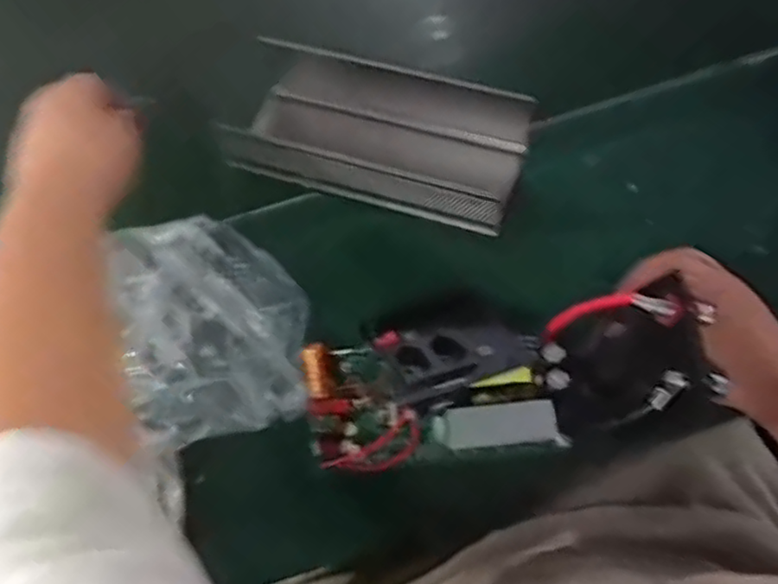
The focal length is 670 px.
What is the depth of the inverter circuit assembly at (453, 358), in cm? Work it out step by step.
Edges: (307, 401), (703, 349)
Real span ≈ 27.9 cm
Apparent span = sqrt((703 - 307)^2 + (401 - 349)^2) = 399 px
Depth = focal length * real span / apparent span = 670 * 27.9 / 399 = 46.8 cm
